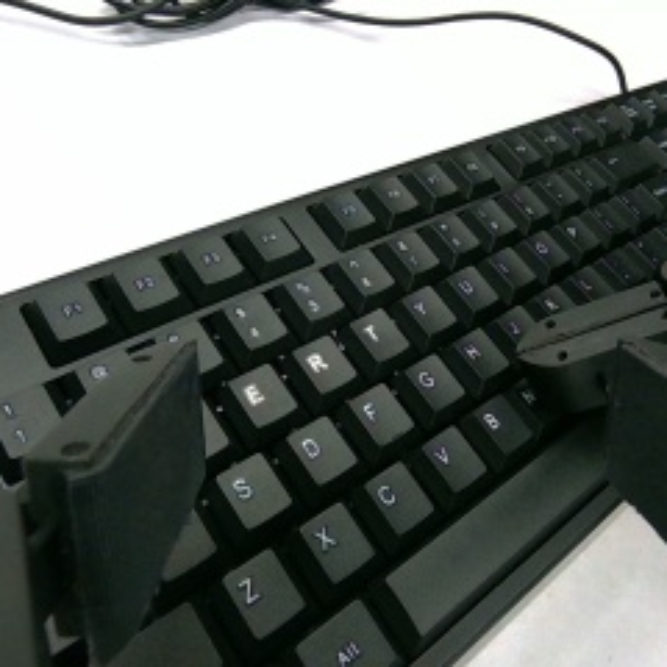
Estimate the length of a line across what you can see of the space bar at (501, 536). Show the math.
Physical size ≈ 1.6 cm
Edge pixels: (476, 506), (519, 557)
Size in the image = √((519 − 476)² + (557 − 506)²) = 67 px
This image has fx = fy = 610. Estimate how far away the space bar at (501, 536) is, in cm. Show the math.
Distance = focal length × physical size / size in the image = 610 × 1.6 / 67 = 14.6 cm
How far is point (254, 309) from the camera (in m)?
0.158
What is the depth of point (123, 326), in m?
0.150
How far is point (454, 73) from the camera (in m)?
0.294
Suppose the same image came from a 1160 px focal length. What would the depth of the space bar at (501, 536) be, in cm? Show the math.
Distance = focal length × physical size / size in the image = 1160 × 1.6 / 67 = 27.7 cm
